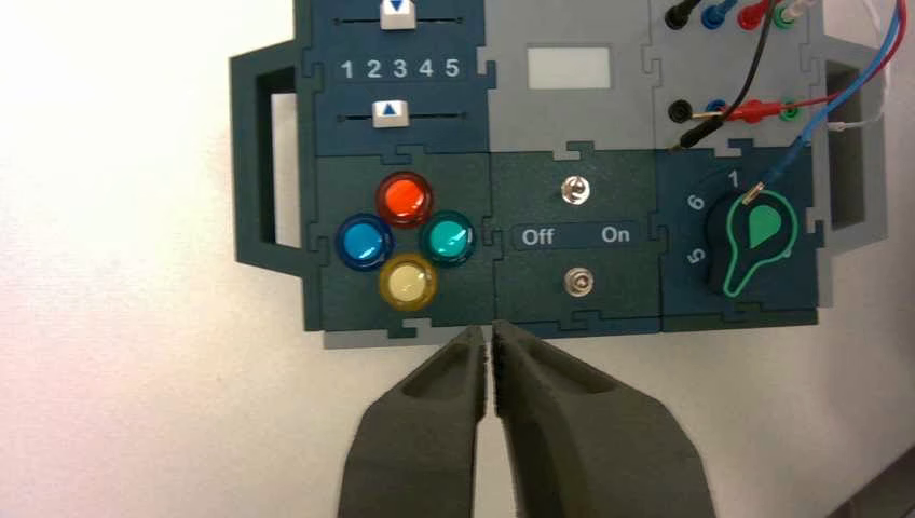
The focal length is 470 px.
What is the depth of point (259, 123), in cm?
26.8
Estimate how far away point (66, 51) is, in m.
0.296
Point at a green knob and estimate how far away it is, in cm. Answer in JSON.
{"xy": [759, 241], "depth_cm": 26.2}
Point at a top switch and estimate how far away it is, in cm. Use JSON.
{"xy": [575, 191], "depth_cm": 27.7}
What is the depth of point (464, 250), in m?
0.266
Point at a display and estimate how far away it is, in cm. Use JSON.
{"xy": [568, 68], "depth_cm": 27.8}
